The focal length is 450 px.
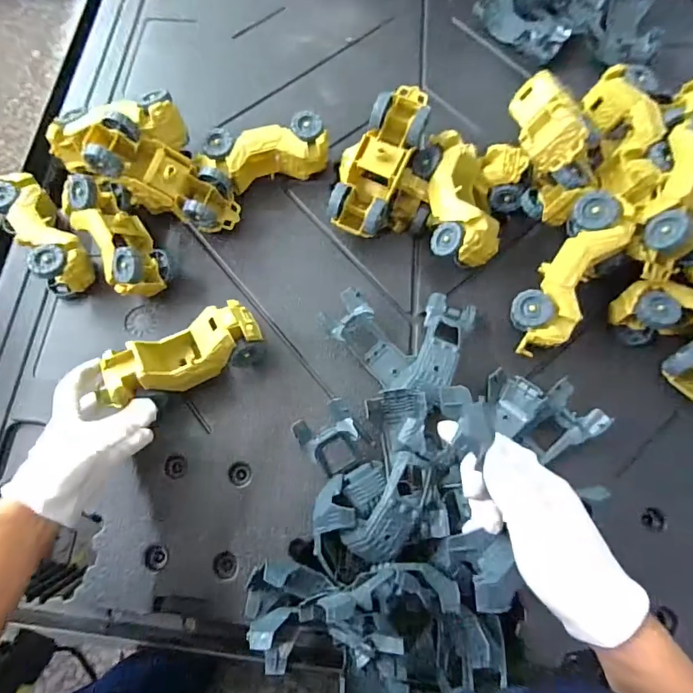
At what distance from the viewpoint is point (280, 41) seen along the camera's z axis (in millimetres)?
666

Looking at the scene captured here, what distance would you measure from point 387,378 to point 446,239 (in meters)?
0.168

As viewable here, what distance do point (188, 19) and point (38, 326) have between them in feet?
1.702

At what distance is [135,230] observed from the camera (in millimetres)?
511

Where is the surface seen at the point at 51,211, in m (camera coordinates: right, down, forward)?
(-0.368, -0.168, 0.531)

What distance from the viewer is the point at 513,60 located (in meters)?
0.650

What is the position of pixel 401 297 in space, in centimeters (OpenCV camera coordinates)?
(6.3, -5.8, 54.2)

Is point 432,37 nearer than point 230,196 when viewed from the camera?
No

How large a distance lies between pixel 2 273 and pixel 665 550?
787 mm

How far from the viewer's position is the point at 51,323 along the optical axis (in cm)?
51.3

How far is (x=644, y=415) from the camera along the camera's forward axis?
1.649 ft

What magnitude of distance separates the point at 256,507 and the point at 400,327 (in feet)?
0.836

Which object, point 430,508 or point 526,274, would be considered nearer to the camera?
point 430,508

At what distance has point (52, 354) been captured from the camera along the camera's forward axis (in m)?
0.506

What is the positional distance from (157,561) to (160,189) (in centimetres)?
39.7

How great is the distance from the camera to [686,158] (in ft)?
1.510

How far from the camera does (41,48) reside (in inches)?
31.90

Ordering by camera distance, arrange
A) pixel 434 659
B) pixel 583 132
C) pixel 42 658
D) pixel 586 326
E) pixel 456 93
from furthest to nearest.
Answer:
pixel 456 93
pixel 586 326
pixel 583 132
pixel 434 659
pixel 42 658

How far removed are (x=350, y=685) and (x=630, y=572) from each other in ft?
0.958

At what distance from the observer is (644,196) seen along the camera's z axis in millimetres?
485

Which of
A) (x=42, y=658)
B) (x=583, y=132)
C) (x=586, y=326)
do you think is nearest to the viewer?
(x=42, y=658)

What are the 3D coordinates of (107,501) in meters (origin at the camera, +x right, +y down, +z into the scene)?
(-0.254, 0.163, 0.454)

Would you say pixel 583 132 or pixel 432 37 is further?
pixel 432 37
